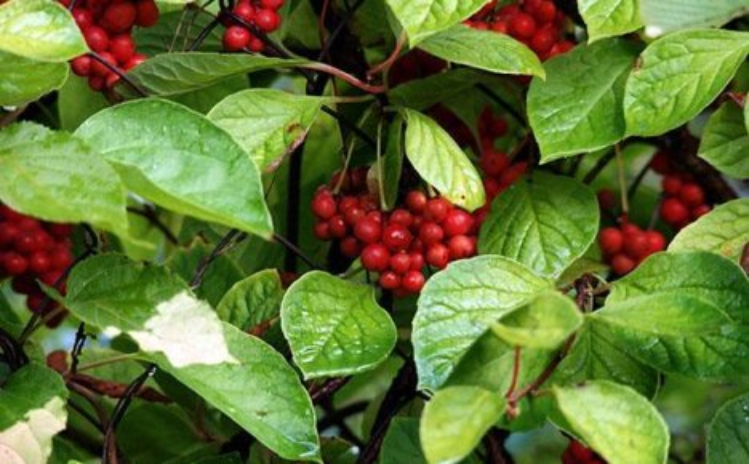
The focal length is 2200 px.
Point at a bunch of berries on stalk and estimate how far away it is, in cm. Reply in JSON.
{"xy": [394, 232], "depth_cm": 68.8}
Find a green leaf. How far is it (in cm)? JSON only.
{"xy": [181, 162], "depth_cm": 57.2}
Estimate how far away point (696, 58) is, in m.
0.657
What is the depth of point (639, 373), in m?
0.631
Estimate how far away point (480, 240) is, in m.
0.698
